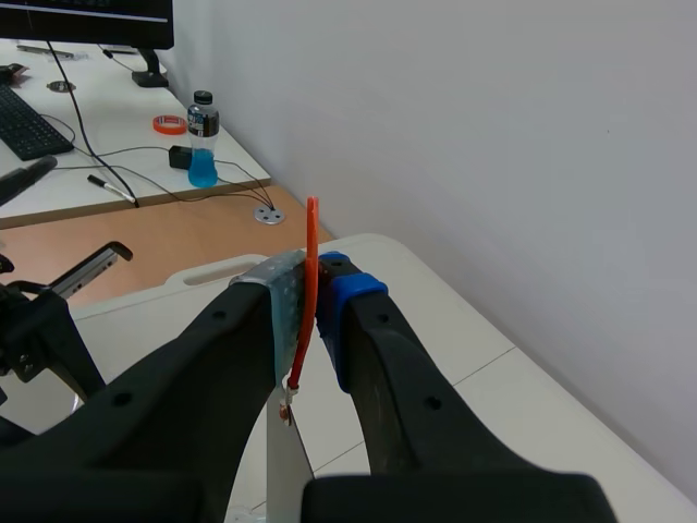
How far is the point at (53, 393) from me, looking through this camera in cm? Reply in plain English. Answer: From where the picture was taken, the point at (53, 393) is about 37.5 cm away.
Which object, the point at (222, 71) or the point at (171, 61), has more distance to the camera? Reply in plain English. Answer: Between the point at (222, 71) and the point at (171, 61), the more distant from the lens is the point at (171, 61).
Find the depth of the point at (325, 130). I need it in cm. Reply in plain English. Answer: The point at (325, 130) appears at a camera distance of 93.4 cm.
